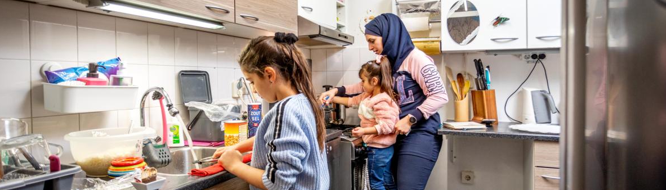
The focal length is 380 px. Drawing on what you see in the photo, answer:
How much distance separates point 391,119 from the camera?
1.86 m

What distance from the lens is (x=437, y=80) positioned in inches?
73.1

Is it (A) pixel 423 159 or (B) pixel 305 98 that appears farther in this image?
(A) pixel 423 159

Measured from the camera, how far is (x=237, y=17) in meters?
1.50

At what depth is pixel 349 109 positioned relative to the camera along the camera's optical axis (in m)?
2.81

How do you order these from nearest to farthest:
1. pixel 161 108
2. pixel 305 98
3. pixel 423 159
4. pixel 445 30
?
pixel 305 98 → pixel 161 108 → pixel 423 159 → pixel 445 30

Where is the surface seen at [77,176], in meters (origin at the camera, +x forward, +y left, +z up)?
(1.07, 0.72, -0.23)

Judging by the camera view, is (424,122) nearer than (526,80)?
Yes

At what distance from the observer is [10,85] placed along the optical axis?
3.61 ft

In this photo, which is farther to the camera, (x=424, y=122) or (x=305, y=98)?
(x=424, y=122)

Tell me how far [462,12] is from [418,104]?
683mm

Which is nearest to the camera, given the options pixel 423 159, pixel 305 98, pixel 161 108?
pixel 305 98

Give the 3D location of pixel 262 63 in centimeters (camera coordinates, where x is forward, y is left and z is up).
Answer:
(106, 20, 9)

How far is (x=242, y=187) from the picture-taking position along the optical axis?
1.18 metres

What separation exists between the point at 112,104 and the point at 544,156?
6.09 ft

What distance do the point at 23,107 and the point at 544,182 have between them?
84.0 inches

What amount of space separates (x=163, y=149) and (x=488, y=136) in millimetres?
1546

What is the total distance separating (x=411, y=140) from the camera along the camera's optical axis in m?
1.88

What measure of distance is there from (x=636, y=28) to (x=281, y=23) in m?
1.69

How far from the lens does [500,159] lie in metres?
2.49

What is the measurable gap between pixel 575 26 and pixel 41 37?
141 cm

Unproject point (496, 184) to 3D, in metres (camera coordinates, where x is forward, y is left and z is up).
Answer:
(2.51, -1.09, -0.59)

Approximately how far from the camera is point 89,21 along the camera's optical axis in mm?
1289
